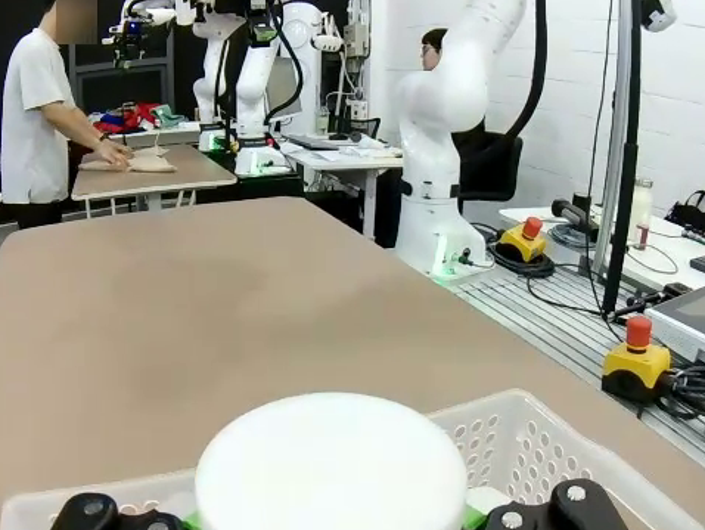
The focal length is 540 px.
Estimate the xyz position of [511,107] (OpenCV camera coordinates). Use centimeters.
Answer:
(105.0, -105.5, 334.3)

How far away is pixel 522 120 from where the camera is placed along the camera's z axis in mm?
953

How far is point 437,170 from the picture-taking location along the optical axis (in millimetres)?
976

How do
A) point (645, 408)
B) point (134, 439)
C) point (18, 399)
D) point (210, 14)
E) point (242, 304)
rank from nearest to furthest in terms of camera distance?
point (134, 439)
point (18, 399)
point (242, 304)
point (645, 408)
point (210, 14)

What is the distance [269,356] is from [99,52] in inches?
184.93

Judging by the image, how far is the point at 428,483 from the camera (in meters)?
0.097

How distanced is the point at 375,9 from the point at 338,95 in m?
0.934

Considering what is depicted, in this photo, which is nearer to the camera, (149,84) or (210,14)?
(210,14)

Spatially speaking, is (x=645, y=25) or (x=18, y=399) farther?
(x=645, y=25)

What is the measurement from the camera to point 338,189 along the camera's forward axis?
10.306ft

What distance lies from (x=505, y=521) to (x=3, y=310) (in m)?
0.641

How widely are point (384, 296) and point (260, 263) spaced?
19.3 cm

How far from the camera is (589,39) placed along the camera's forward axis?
8.853 ft

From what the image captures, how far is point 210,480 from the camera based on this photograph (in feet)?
0.324

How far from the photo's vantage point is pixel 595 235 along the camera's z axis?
1130 millimetres

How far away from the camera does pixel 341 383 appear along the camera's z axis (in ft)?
1.446

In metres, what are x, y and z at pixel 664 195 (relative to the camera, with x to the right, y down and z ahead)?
(1.631, -0.387, 2.457)

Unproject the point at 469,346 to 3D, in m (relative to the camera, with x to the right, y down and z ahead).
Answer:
(0.115, 0.078, 0.509)

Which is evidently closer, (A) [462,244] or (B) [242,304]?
(B) [242,304]

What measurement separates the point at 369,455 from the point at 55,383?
412mm

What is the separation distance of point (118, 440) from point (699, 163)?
2.753 m

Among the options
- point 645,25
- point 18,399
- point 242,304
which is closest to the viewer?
point 18,399

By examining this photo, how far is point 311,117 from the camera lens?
10.238 feet
